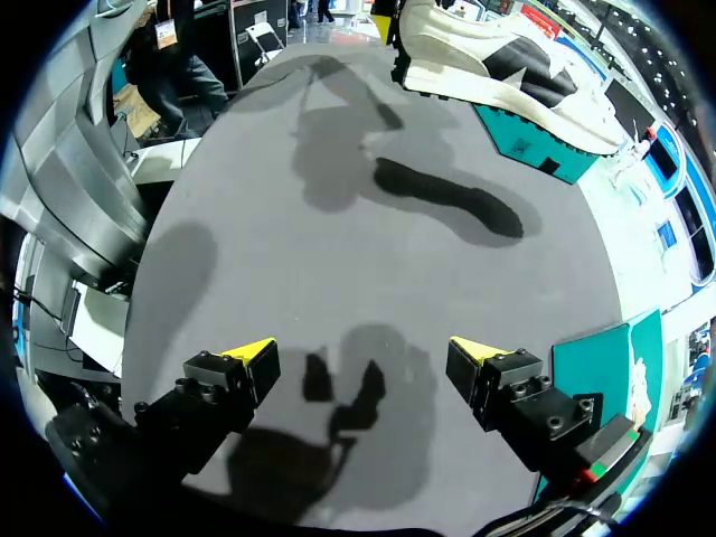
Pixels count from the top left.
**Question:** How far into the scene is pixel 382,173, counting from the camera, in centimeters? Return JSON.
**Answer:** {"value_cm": 34.2}

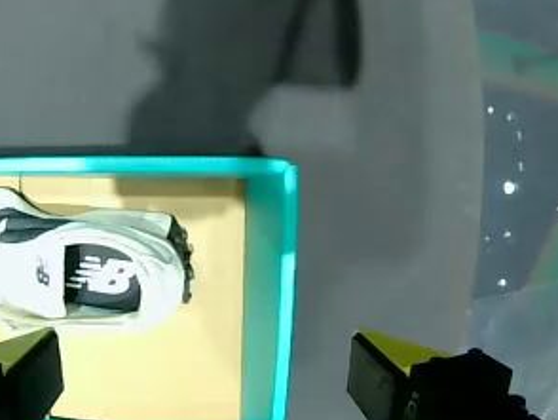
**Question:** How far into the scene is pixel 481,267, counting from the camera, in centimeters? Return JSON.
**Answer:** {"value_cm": 137.0}

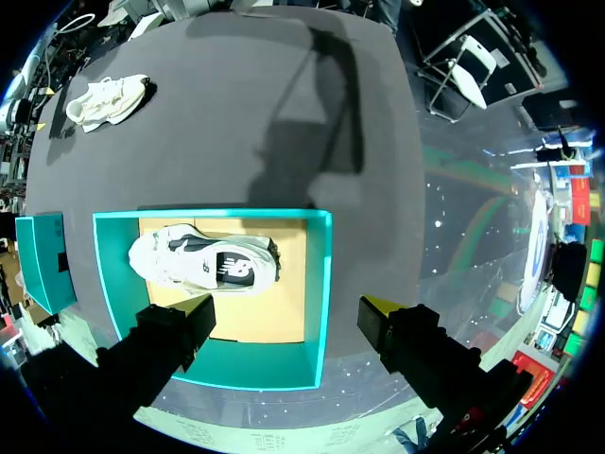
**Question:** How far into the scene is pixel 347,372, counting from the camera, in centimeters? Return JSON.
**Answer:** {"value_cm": 123.8}

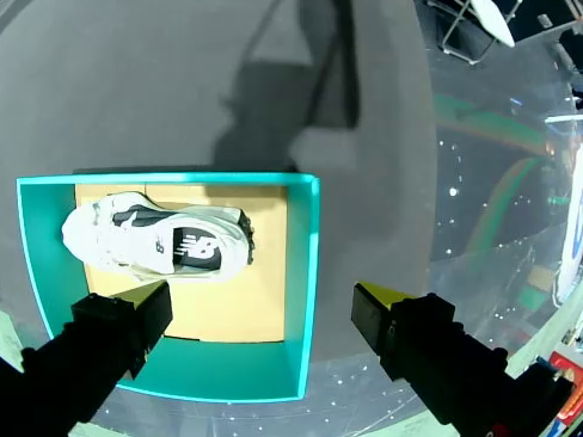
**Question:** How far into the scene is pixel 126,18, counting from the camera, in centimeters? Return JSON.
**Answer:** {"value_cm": 26.6}

